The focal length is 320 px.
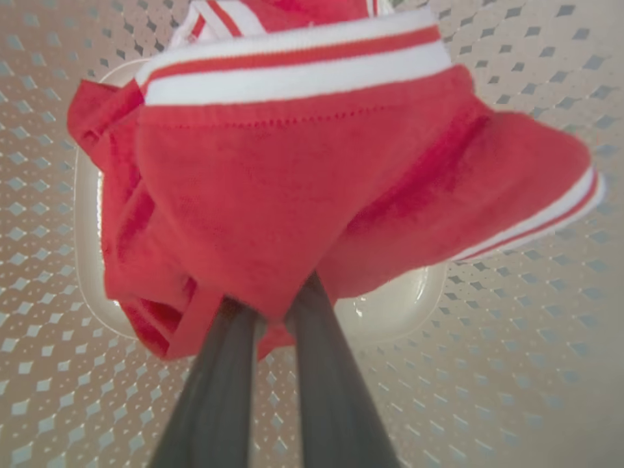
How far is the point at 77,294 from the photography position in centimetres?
18.3

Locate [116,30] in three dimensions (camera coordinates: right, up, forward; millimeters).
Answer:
(-101, 105, 151)

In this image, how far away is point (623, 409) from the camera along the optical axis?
0.131 meters

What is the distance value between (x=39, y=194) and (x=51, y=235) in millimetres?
24

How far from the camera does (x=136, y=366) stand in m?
0.182

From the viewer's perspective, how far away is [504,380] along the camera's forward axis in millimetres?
177

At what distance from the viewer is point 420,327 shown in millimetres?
241

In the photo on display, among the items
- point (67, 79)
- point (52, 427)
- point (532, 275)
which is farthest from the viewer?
point (532, 275)

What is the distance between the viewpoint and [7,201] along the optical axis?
0.434 feet

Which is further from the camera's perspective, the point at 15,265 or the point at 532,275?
the point at 532,275

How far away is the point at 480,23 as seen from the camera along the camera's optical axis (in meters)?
0.151

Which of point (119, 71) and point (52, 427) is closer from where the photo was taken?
point (52, 427)

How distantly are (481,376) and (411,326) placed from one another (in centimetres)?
6.2

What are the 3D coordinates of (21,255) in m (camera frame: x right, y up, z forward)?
(-0.143, -0.011, 0.143)

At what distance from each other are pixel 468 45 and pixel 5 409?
0.888 feet

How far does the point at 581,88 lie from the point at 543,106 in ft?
0.062

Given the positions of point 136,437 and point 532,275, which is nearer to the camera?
point 136,437

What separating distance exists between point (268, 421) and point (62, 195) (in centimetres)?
17.2

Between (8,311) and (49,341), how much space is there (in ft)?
0.089

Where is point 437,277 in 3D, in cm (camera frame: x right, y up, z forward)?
(9.1, -3.2, 24.2)

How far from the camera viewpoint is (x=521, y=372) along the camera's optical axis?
0.565 ft

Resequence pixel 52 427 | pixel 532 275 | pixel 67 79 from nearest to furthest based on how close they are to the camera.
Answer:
1. pixel 52 427
2. pixel 67 79
3. pixel 532 275

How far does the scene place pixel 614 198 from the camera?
0.480 ft
